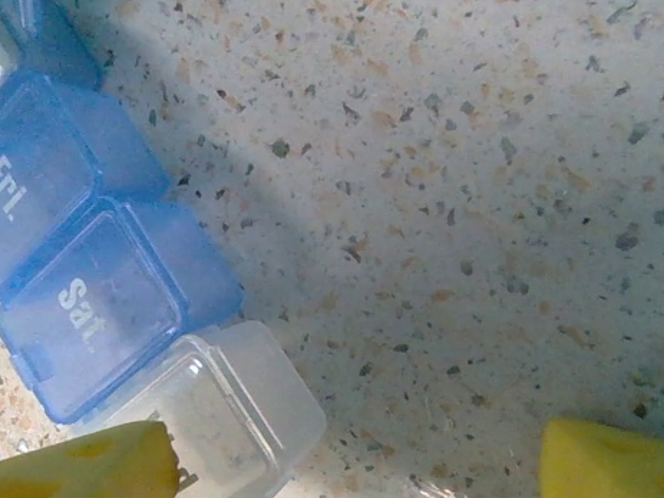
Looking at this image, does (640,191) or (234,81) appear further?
(234,81)

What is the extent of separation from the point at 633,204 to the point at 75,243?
94mm

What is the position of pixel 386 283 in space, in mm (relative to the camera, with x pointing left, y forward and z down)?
(-10, 102, 6)

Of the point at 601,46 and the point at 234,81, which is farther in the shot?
the point at 234,81

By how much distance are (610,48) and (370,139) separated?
4.1cm

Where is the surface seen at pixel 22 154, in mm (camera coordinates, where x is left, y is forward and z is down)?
(57, 104, -17)

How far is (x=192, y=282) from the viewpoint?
10.1 cm

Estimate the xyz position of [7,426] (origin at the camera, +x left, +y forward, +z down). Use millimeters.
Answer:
(82, 143, 45)

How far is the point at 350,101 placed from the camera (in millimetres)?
102

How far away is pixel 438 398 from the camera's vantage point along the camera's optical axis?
0.329ft

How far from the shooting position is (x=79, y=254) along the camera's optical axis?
0.101 meters

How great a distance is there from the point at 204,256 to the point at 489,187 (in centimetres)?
5.5

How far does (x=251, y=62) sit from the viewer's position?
0.109 metres

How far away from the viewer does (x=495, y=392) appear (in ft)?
0.316

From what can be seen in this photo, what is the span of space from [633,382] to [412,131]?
55 millimetres

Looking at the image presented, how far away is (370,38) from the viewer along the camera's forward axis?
10.0 centimetres

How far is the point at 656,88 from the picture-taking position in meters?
0.083

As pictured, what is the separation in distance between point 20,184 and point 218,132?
3.8 centimetres

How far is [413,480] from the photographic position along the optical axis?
0.339 feet

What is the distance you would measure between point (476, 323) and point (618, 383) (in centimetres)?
2.4
